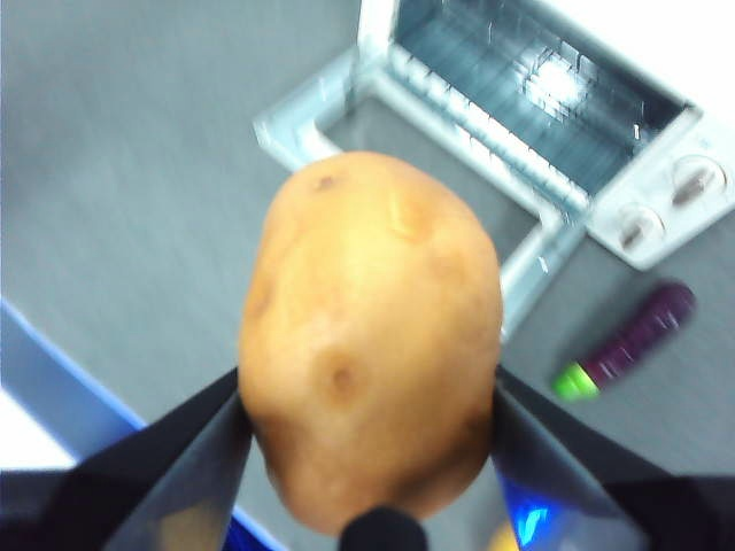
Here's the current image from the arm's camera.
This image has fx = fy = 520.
Point to the table, then give the depth in cm. [128, 172], 50.3 cm
Depth estimate for the potato at pixel [370, 338], please. Reply in plain English. The camera is separated from the potato at pixel [370, 338] by 8.8 cm.
What is the distance between the camera and the oven at pixel [540, 127]? Reply in plain English. The oven at pixel [540, 127] has a depth from the camera of 55.0 cm.
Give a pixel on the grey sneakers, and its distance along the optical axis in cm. I can't spot any grey sneakers.
